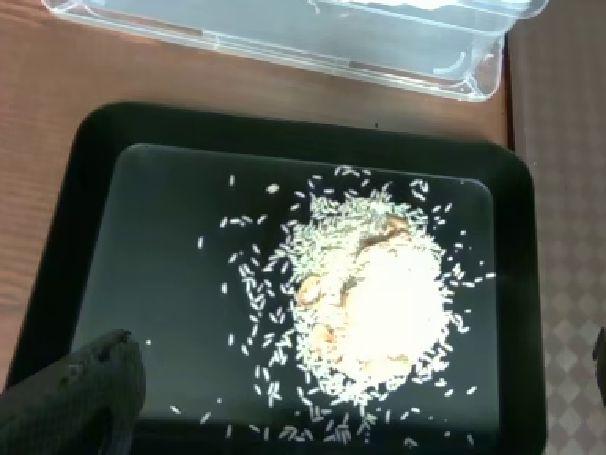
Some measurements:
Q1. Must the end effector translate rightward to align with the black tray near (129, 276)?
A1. No.

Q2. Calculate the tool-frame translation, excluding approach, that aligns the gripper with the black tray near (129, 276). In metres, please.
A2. Left 0.138 m and down 0.114 m.

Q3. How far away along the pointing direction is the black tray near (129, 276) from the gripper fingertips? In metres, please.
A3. 0.170 m.

